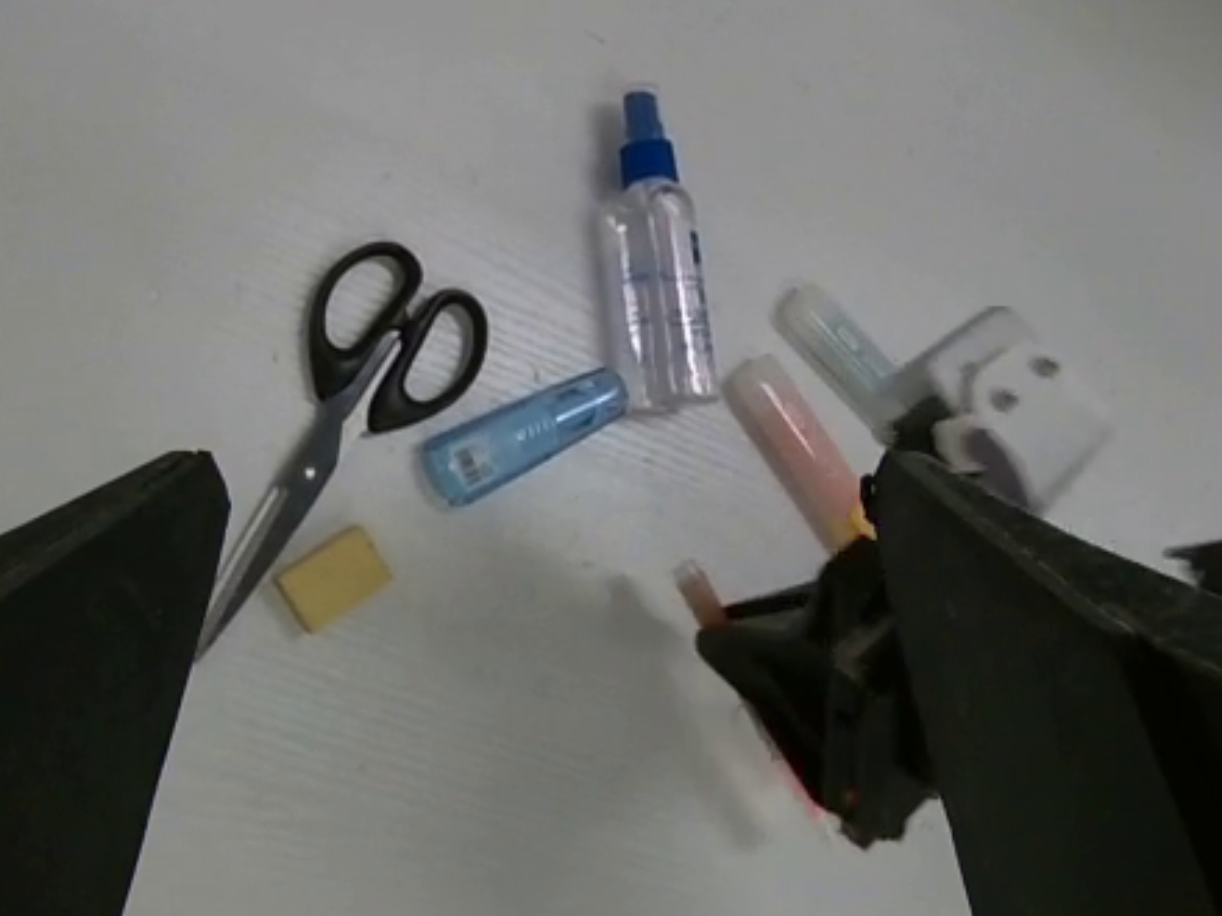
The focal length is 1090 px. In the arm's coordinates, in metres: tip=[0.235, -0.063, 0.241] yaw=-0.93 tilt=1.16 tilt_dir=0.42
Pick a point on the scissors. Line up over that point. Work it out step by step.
Scissors: pixel (343, 368)
Spot straight below the gripper: (252, 549)
Gap right in the picture ≈ 0.026 m
Gap up in the picture ≈ 0.062 m
Picture right, in the arm's axes = (cos(yaw), sin(yaw)) = (cos(-0.93), sin(-0.93)) = (0.598, -0.802)
Picture up, in the arm's axes = (-sin(yaw), cos(yaw)) = (0.802, 0.598)
Move = gap right · picture right + gap up · picture up = 0.026 · (0.598, -0.802) + 0.062 · (0.802, 0.598) = (0.065, 0.016) m
Goal = tip + move = (0.235, -0.063) + (0.065, 0.016) = (0.300, -0.047) m
Distance to move = √(0.065² + 0.016²) = 0.067 m
Lined up to begin with (within 0.02 m)? 0.067 ≥ 0.02, so no
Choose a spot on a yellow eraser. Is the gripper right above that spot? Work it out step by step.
Yellow eraser: pixel (338, 574)
Spot straight below the gripper: (252, 549)
Gap right in the picture ≈ 0.027 m
Gap up in the picture ≈ -0.008 m
Picture right, in the arm's axes = (cos(yaw), sin(yaw)) = (cos(-0.93), sin(-0.93)) = (0.598, -0.802)
Picture up, in the arm's axes = (-sin(yaw), cos(yaw)) = (0.802, 0.598)
Move = gap right · picture right + gap up · picture up = 0.027 · (0.598, -0.802) + (-0.008) · (0.802, 0.598) = (0.010, -0.026) m
Goal = tip + move = (0.235, -0.063) + (0.010, -0.026) = (0.245, -0.089) m
Distance to move = √(0.010² + (-0.026)²) = 0.028 m
Lined up (within 0.02 m)? 0.028 ≥ 0.02, so no
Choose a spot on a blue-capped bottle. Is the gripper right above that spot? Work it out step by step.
Blue-capped bottle: pixel (658, 327)
Spot straight below the gripper: (252, 549)
Gap right in the picture ≈ 0.143 m
Gap up in the picture ≈ 0.087 m
Picture right, in the arm's axes = (cos(yaw), sin(yaw)) = (cos(-0.93), sin(-0.93)) = (0.598, -0.802)
Picture up, in the arm's axes = (-sin(yaw), cos(yaw)) = (0.802, 0.598)
Move = gap right · picture right + gap up · picture up = 0.143 · (0.598, -0.802) + 0.087 · (0.802, 0.598) = (0.155, -0.063) m
Goal = tip + move = (0.235, -0.063) + (0.155, -0.063) = (0.390, -0.126) m
Distance to move = √(0.155² + (-0.063)²) = 0.167 m
Lined up (within 0.02 m)? 0.167 ≥ 0.02, so no
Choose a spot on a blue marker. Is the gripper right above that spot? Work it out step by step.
Blue marker: pixel (485, 452)
Spot straight below the gripper: (252, 549)
Gap right in the picture ≈ 0.076 m
Gap up in the picture ≈ 0.035 m
Picture right, in the arm's axes = (cos(yaw), sin(yaw)) = (cos(-0.93), sin(-0.93)) = (0.598, -0.802)
Picture up, in the arm's axes = (-sin(yaw), cos(yaw)) = (0.802, 0.598)
Move = gap right · picture right + gap up · picture up = 0.076 · (0.598, -0.802) + 0.035 · (0.802, 0.598) = (0.074, -0.040) m
Goal = tip + move = (0.235, -0.063) + (0.074, -0.040) = (0.309, -0.103) m
Distance to move = √(0.074² + (-0.040)²) = 0.084 m
Lined up (within 0.02 m)? 0.084 ≥ 0.02, so no
